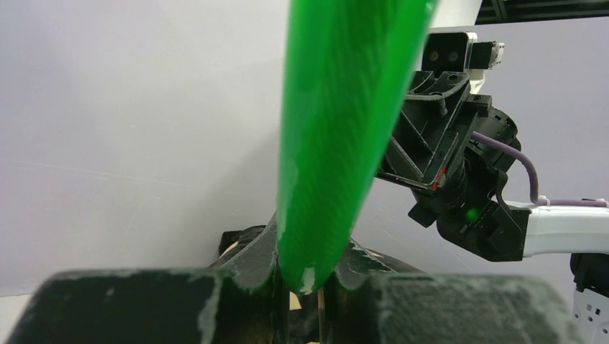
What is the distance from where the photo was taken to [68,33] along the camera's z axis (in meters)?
0.534

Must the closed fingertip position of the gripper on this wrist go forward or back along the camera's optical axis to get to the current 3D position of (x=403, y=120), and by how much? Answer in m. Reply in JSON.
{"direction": "forward", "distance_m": 0.066}

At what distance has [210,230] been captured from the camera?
33.34 inches

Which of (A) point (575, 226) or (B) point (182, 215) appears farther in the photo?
(B) point (182, 215)

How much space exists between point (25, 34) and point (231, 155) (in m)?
0.457

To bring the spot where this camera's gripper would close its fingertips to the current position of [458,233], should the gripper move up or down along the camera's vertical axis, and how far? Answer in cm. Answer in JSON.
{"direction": "down", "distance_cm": 4.7}

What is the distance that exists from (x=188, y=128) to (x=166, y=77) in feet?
0.408

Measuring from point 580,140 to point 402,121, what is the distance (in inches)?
30.46

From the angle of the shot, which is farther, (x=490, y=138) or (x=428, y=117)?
(x=490, y=138)

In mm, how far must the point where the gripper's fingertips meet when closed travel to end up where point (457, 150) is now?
154

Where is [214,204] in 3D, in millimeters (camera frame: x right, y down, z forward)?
(-257, 85, 837)

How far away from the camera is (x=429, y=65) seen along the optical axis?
0.948ft

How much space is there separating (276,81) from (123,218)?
52.1 cm

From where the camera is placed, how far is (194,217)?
802mm

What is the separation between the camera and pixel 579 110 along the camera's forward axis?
0.740 metres

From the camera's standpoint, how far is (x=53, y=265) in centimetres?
60.1

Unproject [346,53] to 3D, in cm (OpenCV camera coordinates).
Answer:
(0.5, -1.7, 4.4)

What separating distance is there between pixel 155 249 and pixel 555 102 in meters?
1.055

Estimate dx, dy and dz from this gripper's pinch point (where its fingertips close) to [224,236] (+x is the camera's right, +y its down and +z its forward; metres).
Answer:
(-0.239, 0.160, 0.730)

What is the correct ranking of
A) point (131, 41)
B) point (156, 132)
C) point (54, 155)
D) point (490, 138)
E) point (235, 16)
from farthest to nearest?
point (235, 16)
point (156, 132)
point (131, 41)
point (54, 155)
point (490, 138)

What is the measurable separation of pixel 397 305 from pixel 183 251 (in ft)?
2.829

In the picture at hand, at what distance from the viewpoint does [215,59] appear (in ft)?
2.416

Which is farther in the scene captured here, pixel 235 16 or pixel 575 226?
pixel 235 16

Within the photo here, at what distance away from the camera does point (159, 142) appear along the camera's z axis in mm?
692

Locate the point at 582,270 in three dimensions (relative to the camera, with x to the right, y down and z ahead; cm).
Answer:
(37.5, 13.4, 42.2)

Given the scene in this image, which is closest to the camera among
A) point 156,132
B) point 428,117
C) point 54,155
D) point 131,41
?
point 428,117

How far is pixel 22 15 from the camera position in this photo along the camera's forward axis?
48.9 centimetres
